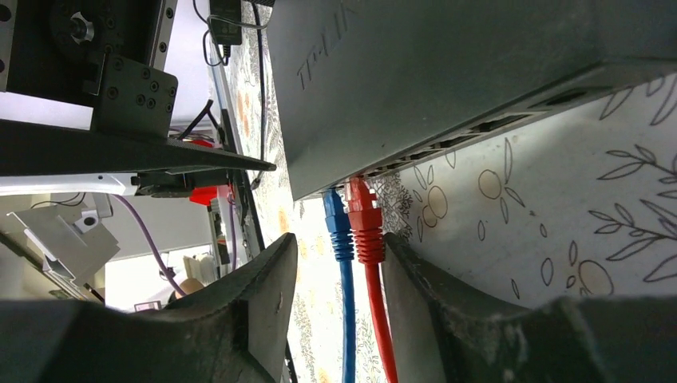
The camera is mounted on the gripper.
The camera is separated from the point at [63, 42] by 161 mm.
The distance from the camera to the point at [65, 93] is 169 mm.
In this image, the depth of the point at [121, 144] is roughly 160 mm.
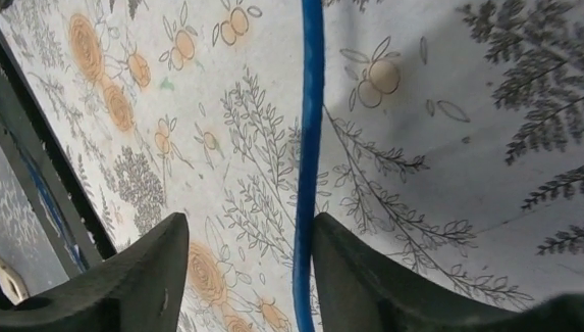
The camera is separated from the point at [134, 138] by 246 mm.
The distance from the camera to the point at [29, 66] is 319 mm.
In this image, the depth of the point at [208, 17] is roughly 171 mm.
